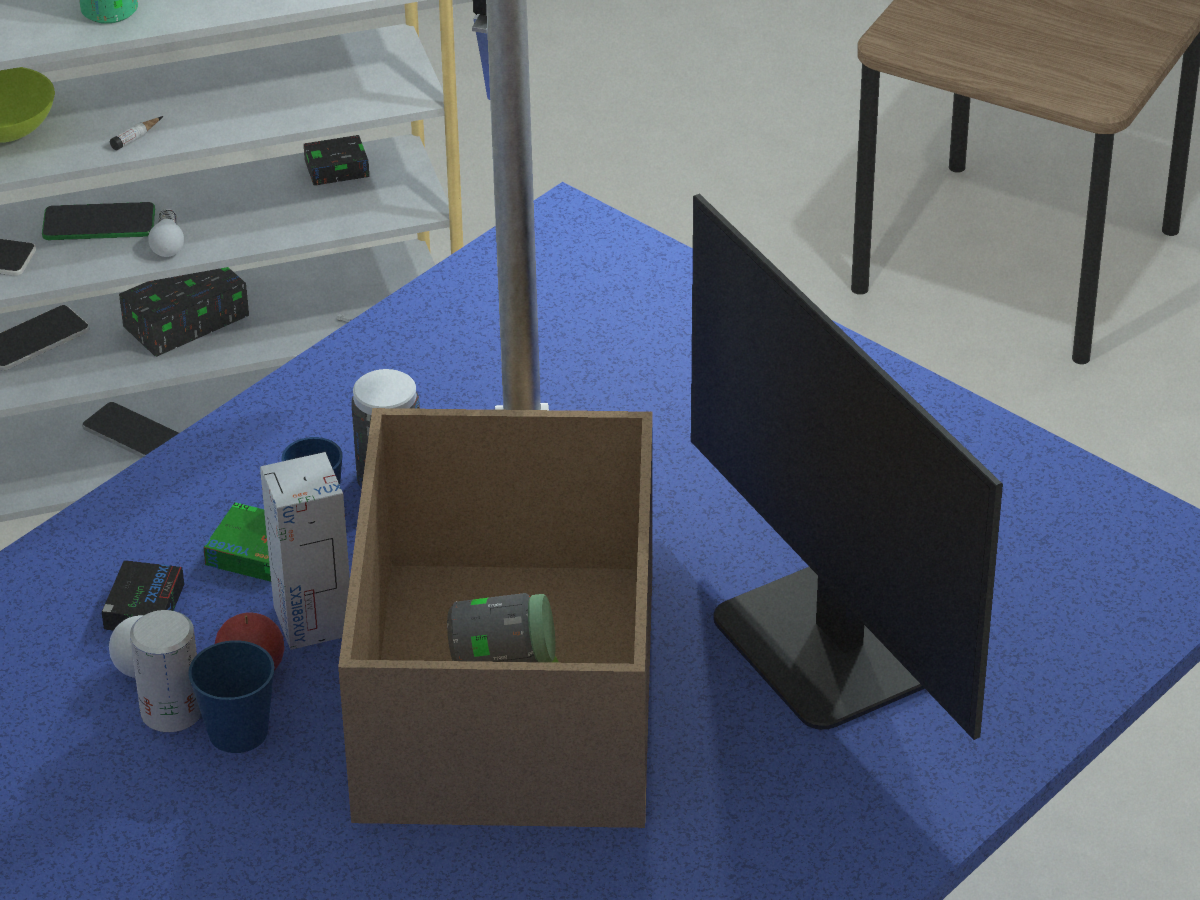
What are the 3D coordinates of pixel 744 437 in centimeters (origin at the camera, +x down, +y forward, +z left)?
(-1.3, 359.8, -15.5)

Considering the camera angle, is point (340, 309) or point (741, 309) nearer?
point (741, 309)

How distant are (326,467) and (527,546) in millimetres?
275

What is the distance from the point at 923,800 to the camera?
3431mm

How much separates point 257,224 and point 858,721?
64.04 inches

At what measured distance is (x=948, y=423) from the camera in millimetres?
3894

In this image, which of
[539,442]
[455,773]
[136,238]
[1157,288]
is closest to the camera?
[455,773]

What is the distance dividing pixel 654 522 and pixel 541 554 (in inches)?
5.90

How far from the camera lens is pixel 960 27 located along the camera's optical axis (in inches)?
200.40

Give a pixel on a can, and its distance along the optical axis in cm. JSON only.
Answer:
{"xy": [165, 670], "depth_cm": 345.3}

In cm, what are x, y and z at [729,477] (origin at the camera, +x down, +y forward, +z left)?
(3.0, 366.8, -14.2)

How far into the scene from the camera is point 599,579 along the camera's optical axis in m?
3.689

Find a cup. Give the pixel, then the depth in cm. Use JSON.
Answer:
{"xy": [234, 693], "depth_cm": 352.3}

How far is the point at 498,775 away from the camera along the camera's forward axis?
3.363 m

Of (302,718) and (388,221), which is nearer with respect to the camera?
(302,718)

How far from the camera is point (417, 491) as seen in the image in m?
3.638

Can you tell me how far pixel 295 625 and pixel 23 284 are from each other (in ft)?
4.246

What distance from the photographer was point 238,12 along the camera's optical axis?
4.534 metres

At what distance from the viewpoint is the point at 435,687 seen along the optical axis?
10.783 feet
